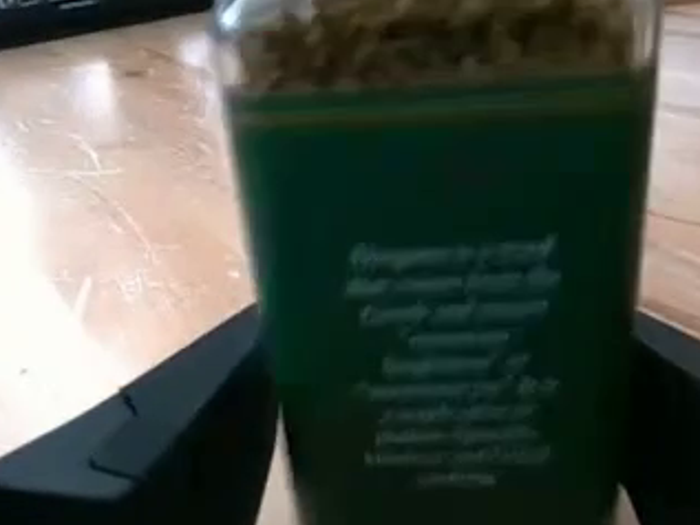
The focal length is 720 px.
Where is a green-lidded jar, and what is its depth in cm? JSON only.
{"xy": [438, 5], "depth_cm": 6.5}
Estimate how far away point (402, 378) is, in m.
0.08
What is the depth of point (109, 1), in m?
0.53
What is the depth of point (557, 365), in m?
0.08
